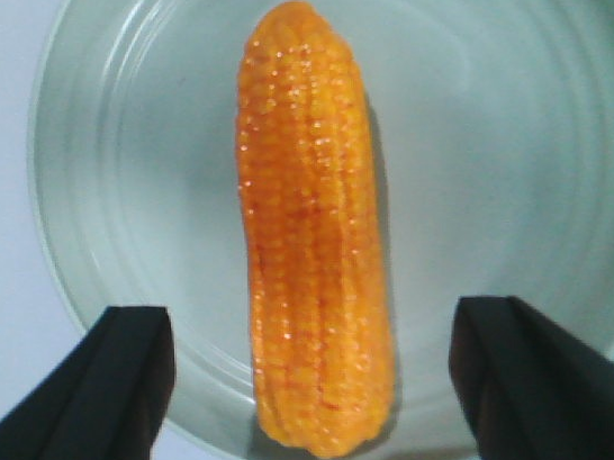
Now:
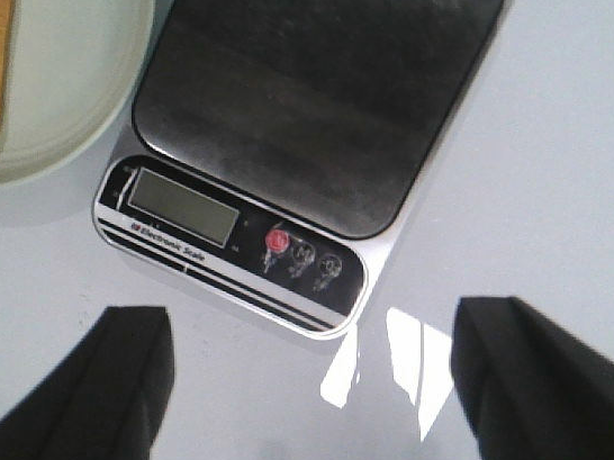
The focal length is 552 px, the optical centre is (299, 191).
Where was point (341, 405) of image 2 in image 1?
out of view
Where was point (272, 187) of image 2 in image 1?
out of view
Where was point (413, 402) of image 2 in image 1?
out of view
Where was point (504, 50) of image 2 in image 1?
out of view
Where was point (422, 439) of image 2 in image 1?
out of view
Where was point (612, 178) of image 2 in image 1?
out of view
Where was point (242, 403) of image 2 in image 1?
out of view
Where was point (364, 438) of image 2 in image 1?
out of view
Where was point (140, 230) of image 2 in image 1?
out of view
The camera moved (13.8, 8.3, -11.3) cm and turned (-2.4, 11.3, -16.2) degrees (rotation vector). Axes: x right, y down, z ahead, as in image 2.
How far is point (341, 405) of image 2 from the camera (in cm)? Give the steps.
Same point in image 1: out of view, so can't triangulate
Depth: about 30.7 cm
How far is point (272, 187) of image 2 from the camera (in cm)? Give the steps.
Same point in image 1: out of view, so can't triangulate
Depth: about 26.2 cm
